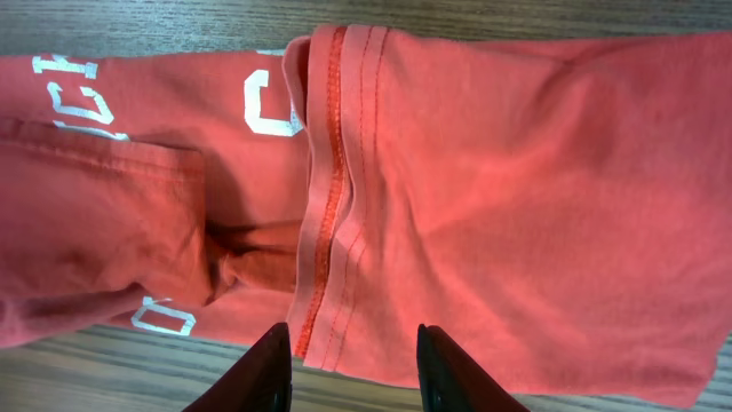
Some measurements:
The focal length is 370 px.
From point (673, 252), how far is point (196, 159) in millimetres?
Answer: about 207 millimetres
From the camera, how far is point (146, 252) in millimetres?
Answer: about 182 millimetres
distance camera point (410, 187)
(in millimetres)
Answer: about 163 millimetres
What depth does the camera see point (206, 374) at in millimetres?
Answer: about 241 millimetres
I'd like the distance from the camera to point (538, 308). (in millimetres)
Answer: about 168 millimetres
